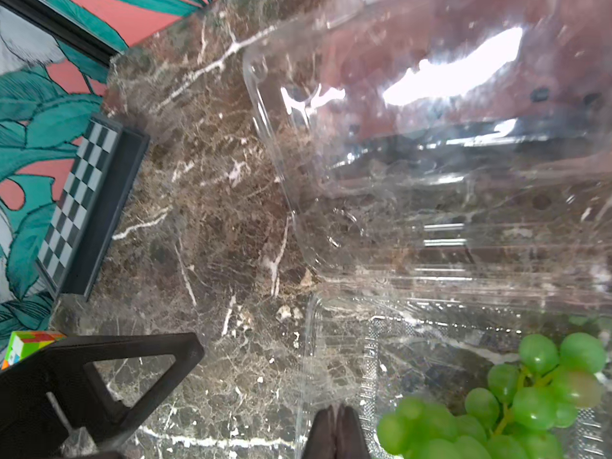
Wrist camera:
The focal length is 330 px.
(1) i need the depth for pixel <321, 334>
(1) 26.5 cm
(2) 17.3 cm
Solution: 1
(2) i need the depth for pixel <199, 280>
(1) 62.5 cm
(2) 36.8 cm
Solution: 2
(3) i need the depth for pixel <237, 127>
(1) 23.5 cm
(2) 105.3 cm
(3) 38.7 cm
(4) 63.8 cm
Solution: 3
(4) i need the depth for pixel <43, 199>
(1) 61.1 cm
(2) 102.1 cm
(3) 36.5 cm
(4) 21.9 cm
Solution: 1
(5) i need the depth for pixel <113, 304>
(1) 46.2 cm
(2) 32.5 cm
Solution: 1
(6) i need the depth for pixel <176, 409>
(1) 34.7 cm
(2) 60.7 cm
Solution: 1
